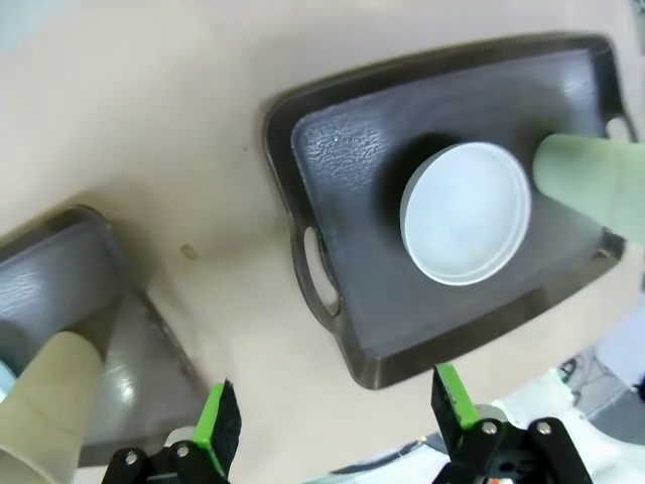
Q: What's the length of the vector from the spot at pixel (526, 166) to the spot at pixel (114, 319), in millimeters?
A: 420 millimeters
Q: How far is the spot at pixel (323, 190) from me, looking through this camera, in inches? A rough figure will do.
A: 11 inches
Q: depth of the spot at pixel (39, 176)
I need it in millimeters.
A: 242 millimeters
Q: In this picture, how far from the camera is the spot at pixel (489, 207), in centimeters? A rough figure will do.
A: 28 centimeters
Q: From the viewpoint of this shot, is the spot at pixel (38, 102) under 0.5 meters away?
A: yes
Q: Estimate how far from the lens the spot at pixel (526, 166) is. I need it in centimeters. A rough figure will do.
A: 32 centimeters
